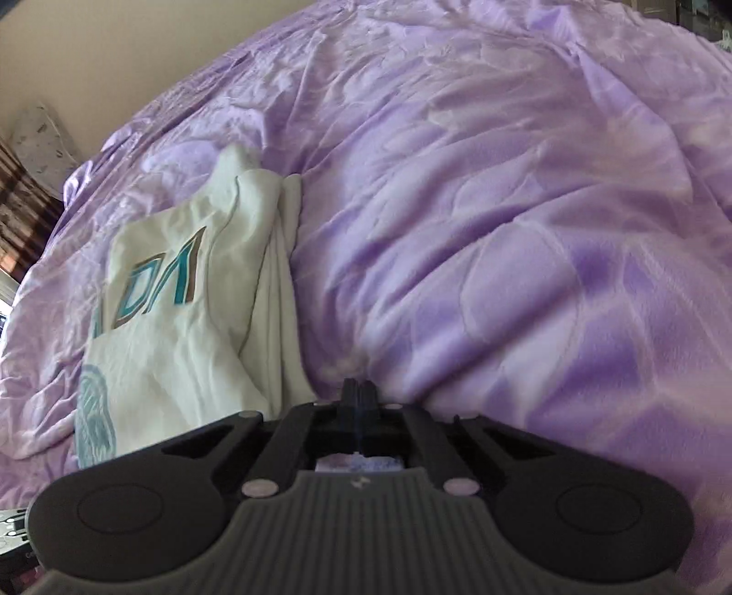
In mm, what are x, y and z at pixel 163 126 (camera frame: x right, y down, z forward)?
(-439, -401, 588)

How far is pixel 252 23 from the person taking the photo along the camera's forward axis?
3.957 ft

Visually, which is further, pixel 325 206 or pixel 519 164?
pixel 325 206

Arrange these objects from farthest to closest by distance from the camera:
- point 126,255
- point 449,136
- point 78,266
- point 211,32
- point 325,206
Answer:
point 211,32 → point 78,266 → point 126,255 → point 325,206 → point 449,136

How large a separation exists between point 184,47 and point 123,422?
1.89 metres

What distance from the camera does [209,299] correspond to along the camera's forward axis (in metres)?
0.20

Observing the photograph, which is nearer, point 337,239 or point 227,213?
point 337,239

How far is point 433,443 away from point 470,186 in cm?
12.1

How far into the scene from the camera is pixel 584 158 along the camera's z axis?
0.469 ft

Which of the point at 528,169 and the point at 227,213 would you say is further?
the point at 227,213

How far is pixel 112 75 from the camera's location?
1140 mm

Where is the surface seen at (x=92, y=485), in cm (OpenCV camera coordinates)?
(-5.4, 3.5, 4.5)

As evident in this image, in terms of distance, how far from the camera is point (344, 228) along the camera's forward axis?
0.20 meters

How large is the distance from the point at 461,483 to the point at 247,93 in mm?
615

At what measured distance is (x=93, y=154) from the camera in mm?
1425

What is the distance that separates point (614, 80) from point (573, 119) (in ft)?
0.31

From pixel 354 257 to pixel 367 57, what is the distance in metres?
0.35

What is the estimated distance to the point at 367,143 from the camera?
23.2 centimetres

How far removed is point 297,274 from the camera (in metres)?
0.21

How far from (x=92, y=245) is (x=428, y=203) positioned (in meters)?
0.54

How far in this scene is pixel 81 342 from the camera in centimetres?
32.1

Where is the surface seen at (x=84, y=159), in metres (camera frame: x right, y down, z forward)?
(-1.682, -0.904, 1.418)

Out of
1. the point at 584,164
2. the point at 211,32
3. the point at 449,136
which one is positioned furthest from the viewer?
the point at 211,32
